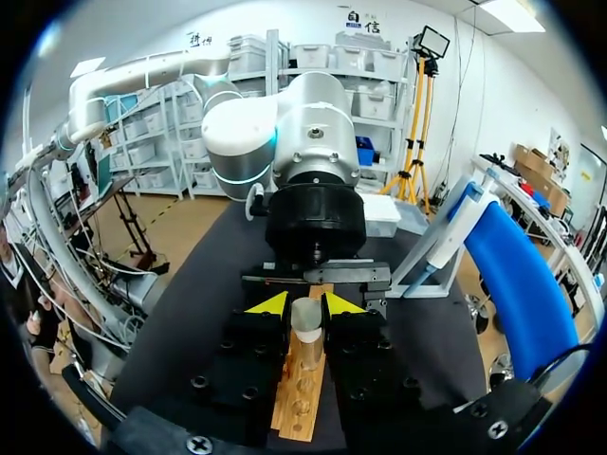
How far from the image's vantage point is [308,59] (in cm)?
124.9

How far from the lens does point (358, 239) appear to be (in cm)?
12.2

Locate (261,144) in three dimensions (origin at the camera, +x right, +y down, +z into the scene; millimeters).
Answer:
(-59, -98, 236)

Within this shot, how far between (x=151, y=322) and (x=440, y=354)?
573mm

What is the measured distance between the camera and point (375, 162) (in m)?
1.75

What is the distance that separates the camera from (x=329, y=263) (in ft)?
0.54

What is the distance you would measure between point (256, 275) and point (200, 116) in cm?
219.3

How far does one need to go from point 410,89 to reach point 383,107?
0.31 meters

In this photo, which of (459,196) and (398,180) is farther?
(398,180)

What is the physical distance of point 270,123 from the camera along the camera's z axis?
0.23 metres

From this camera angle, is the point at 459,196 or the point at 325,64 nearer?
the point at 459,196

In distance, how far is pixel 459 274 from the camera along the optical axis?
129.6 cm

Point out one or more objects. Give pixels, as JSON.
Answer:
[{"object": "stopper", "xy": [307, 317]}]

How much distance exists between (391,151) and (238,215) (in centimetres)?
190.3

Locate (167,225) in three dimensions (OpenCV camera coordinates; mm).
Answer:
(-1544, 40, 1815)

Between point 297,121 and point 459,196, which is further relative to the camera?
point 459,196

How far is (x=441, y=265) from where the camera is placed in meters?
0.22

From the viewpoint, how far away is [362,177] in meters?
2.14
